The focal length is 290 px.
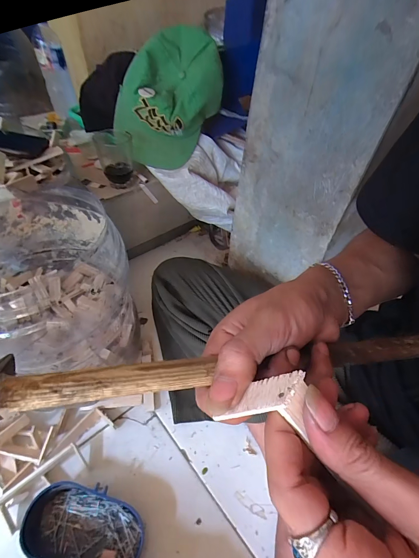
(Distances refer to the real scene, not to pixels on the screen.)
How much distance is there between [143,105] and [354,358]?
1.794ft

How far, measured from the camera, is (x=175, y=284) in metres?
0.539

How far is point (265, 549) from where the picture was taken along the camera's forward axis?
407 mm

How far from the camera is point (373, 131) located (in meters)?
0.357

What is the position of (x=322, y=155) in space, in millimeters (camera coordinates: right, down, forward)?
(162, -178, 421)

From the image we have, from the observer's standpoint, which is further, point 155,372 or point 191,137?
point 191,137

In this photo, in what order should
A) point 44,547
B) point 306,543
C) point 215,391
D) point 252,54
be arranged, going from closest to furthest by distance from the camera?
point 306,543 → point 215,391 → point 44,547 → point 252,54

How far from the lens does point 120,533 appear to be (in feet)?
1.323

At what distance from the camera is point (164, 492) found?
0.442m

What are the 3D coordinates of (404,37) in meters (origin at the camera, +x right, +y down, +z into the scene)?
(0.198, -0.246, 0.297)

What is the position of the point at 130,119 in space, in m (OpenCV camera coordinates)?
(-0.152, -0.306, 0.561)

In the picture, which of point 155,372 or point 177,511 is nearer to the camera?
point 155,372

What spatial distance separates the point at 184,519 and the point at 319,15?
2.254 ft

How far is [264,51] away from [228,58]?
0.733 ft

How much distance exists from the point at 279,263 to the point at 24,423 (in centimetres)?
51.7

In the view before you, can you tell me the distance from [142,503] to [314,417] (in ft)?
1.395

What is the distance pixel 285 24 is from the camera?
385 millimetres

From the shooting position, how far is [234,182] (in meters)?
0.731

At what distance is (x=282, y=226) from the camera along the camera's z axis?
54.3 centimetres

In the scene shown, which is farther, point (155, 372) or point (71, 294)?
point (71, 294)

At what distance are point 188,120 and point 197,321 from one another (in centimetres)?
38.0

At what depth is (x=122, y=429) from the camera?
489mm

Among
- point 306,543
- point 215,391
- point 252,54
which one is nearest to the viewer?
point 306,543
